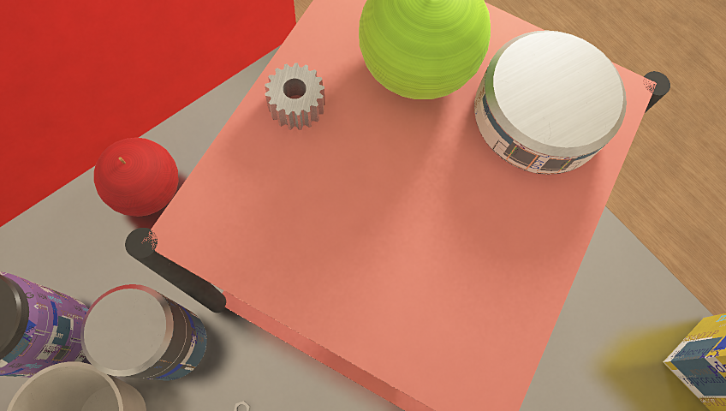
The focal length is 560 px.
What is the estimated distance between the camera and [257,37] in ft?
3.197

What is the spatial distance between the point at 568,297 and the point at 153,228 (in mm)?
402

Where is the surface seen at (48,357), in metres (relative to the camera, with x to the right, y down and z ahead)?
(-0.251, 0.121, 0.447)

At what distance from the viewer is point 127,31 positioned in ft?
2.507

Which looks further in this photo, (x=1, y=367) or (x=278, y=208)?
(x=1, y=367)

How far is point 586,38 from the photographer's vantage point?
4.777 ft

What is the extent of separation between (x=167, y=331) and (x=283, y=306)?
13.8cm

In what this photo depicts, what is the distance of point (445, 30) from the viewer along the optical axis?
300mm

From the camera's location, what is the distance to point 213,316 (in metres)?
0.530

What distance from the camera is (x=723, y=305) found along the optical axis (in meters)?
1.245

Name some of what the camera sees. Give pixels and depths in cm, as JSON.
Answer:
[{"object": "gear", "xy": [291, 87], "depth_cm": 34.9}, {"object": "can", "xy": [142, 335], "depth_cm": 40.4}]

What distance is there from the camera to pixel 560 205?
1.125 ft

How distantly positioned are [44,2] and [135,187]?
30.7cm

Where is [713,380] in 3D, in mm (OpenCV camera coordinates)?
(304, 152, 486)

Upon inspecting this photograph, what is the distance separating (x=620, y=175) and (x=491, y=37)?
1.090m

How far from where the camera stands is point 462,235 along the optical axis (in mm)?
334

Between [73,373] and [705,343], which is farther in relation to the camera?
[705,343]

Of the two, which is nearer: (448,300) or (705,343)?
(448,300)
